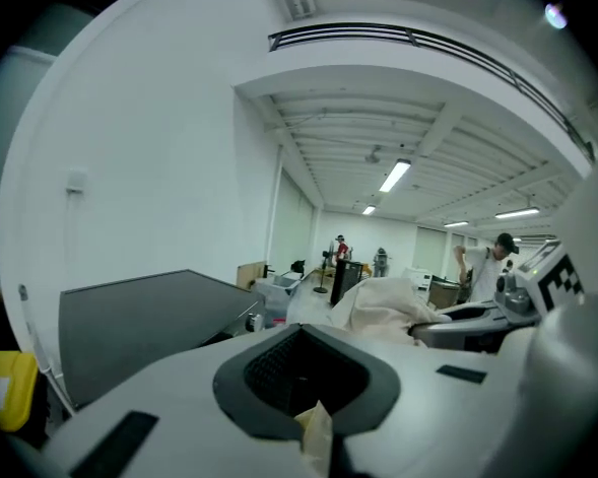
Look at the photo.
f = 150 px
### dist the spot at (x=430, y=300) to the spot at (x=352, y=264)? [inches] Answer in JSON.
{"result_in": 112.8}

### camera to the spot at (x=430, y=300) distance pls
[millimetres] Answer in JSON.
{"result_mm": 3292}

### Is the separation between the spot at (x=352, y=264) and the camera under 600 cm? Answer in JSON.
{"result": true}

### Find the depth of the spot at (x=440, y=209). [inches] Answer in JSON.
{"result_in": 147.6}

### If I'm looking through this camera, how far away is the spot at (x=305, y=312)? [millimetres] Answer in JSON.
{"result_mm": 2786}

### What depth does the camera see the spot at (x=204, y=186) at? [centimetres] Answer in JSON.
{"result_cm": 104.8}

